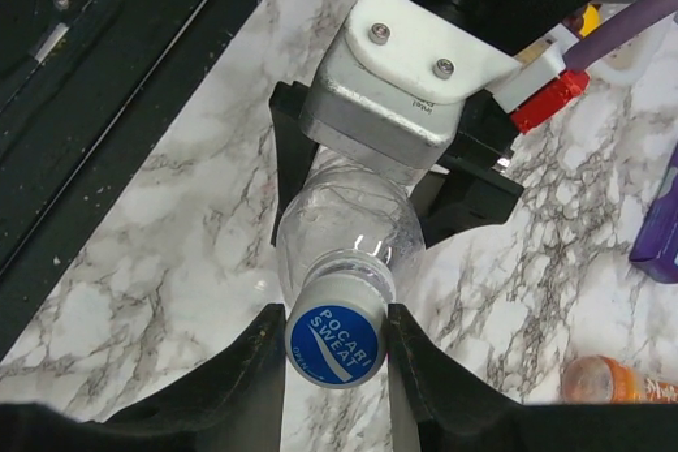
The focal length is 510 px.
Operator: Moving at the same steady speed straight from the camera, which could the gripper reach last, the orange bottle at pixel (x=594, y=378) or the white cap at pixel (x=336, y=351)?
Robot: the orange bottle
Operator: Would shoving the purple box at pixel (x=665, y=246) leftward bring it closer to the middle of the picture?
Robot: yes
Operator: Is the statement that the purple box at pixel (x=665, y=246) outsizes the white cap at pixel (x=336, y=351) in real life untrue?
Robot: no
Operator: If the orange bottle at pixel (x=594, y=378) and the white cap at pixel (x=336, y=351) were lined up directly in front of the lens without changing how far each is from it, which would stay fully visible, the white cap at pixel (x=336, y=351) or the orange bottle at pixel (x=594, y=378)?
Robot: the white cap
Operator: If a robot planned a grasp for the white cap at pixel (x=336, y=351) assuming it was the size of the purple box at pixel (x=665, y=246), would it underestimate or overestimate the object's width?
Robot: overestimate
Operator: If I exchange the positions of the orange bottle at pixel (x=594, y=378) and the white cap at pixel (x=336, y=351), which way does the white cap at pixel (x=336, y=351) travel in this photo, right or left?
Robot: right
